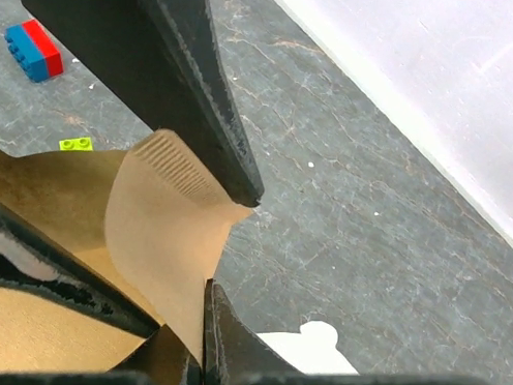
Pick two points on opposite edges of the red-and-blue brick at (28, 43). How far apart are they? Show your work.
Actual span: about 7.1 cm
Opposite edges: (16, 26), (52, 76)
Span in pixels = sqrt((52 - 16)^2 + (76 - 26)^2) = 62 px
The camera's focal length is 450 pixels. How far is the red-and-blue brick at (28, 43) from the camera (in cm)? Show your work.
Distance from the camera = focal length * actual span / span in pixels = 450 * 7.1 / 62 = 51.5 cm
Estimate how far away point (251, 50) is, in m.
0.622
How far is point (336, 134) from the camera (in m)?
0.580
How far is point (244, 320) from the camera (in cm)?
45.5
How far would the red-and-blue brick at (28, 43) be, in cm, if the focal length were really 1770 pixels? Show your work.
Distance from the camera = focal length * actual span / span in pixels = 1770 * 7.1 / 62 = 202.7 cm
